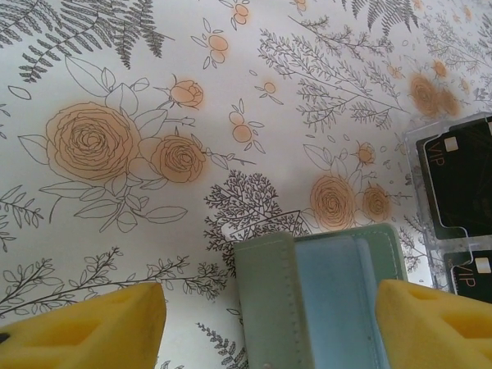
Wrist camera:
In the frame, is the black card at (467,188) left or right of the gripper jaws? Right
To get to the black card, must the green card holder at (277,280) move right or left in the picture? Right
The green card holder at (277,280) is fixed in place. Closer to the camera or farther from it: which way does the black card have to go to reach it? Closer
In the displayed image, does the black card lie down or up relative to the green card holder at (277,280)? Up
